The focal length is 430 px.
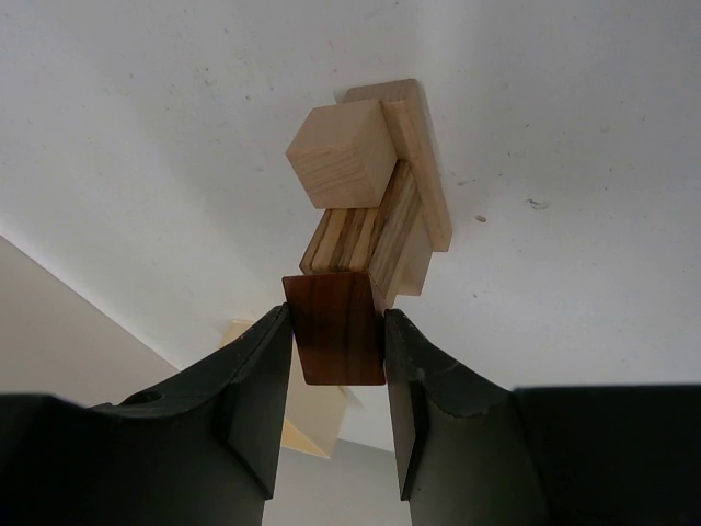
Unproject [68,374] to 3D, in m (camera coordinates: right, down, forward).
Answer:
(-0.342, 0.126, 0.508)

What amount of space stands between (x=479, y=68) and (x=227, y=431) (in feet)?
0.483

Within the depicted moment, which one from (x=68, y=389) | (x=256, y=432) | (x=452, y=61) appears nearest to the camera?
(x=256, y=432)

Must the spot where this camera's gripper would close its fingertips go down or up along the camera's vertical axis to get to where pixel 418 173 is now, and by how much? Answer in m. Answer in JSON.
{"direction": "up", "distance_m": 0.058}

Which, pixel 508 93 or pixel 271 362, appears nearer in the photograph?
pixel 271 362

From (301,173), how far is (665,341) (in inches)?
9.12

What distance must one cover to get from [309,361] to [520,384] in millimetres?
255

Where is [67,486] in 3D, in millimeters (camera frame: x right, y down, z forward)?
(-26, 20, 38)

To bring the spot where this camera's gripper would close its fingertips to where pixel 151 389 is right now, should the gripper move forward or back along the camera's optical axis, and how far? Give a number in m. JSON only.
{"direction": "back", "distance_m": 0.071}

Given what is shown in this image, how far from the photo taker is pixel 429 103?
17.3 cm

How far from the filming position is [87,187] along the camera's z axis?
1.019ft

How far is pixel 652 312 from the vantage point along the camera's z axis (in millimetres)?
231

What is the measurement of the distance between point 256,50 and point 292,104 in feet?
0.088

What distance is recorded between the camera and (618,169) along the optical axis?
0.170 meters

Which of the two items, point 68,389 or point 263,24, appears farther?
point 68,389

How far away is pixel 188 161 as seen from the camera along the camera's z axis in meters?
0.251

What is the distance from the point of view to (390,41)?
0.518 feet

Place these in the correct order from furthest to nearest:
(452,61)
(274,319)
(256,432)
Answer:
(452,61)
(274,319)
(256,432)

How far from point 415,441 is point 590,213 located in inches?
6.37

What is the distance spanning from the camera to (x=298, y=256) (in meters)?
0.299

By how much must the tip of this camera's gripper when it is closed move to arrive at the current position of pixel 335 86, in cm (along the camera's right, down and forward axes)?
(-0.2, -9.4, 3.1)

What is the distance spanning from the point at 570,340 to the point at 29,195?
42.7cm

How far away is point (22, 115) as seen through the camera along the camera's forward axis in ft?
0.869

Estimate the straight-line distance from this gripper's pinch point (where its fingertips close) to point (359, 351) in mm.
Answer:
15

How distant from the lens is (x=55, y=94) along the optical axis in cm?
23.9

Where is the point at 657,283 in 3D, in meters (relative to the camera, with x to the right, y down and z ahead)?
(0.153, 0.007, 0.213)
